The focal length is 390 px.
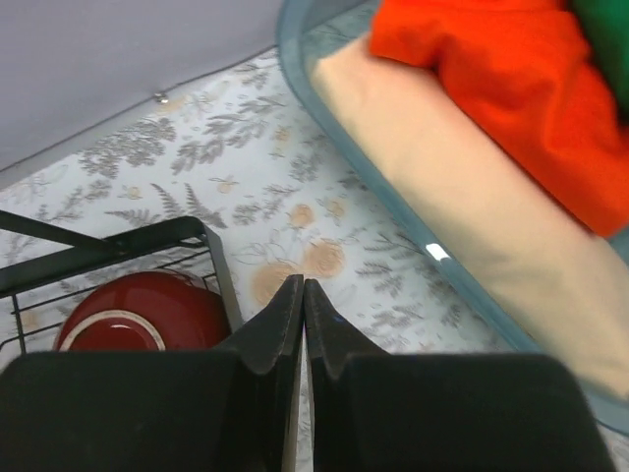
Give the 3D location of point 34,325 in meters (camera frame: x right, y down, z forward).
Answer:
(-0.208, 0.066, 0.292)

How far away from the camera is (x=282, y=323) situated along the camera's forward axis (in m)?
0.096

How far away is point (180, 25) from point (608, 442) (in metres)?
0.431

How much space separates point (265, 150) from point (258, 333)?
243 mm

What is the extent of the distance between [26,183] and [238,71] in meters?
0.199

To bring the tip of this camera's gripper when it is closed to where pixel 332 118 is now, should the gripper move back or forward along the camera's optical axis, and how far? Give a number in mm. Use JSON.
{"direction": "forward", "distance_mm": 87}

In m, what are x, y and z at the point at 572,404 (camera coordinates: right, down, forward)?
(0.022, 0.013, 0.031)

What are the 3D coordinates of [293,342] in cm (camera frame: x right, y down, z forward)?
(-0.3, 2.3, 8.5)

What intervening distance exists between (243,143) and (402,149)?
133 mm

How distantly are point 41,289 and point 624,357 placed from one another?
39.3 cm

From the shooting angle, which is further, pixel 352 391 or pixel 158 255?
pixel 158 255

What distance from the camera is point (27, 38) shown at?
24.9 cm

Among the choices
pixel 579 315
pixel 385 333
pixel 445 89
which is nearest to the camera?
pixel 579 315

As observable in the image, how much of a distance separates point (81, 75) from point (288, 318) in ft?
0.957

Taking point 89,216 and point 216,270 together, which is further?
point 89,216

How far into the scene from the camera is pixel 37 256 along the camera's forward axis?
30.3 centimetres

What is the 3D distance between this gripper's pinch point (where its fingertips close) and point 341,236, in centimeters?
15.2

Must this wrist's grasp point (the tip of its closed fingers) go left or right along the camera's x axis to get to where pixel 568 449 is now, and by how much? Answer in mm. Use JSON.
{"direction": "right", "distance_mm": 21}

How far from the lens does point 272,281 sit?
0.958ft

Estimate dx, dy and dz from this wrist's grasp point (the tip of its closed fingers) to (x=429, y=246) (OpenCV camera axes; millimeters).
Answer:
(71, -14, 70)

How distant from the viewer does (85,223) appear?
12.06 inches

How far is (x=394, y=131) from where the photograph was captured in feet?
0.821

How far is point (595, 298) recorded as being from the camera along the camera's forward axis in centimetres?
21.8

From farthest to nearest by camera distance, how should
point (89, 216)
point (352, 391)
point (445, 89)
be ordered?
point (89, 216) > point (445, 89) > point (352, 391)

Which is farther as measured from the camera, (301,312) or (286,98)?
(286,98)

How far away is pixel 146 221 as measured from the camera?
12.00 inches

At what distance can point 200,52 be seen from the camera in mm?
320
